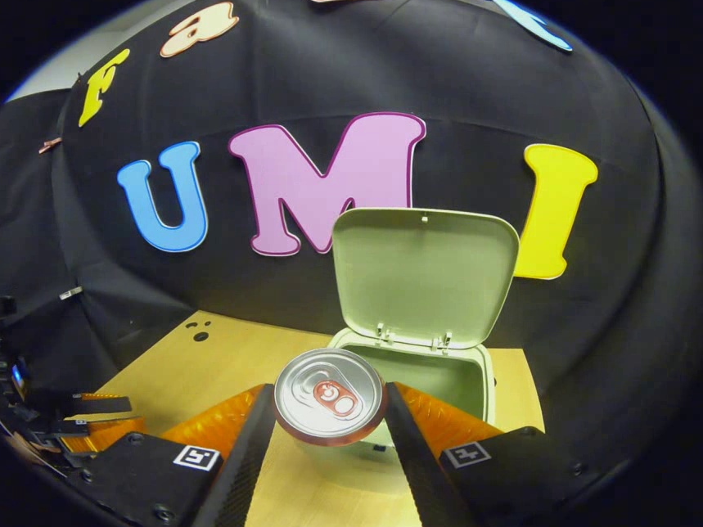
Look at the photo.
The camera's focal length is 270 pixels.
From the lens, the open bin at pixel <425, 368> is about 35.1 cm away.
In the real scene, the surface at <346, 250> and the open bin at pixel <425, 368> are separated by 23.5 cm, point to point.
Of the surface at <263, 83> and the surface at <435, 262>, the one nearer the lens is the surface at <435, 262>.
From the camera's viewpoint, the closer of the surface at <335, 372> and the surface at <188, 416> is the surface at <335, 372>.
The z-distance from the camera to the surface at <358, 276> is 29.0 cm.
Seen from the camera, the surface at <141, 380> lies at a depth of 47.6 cm.
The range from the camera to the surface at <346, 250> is 27.4 cm.
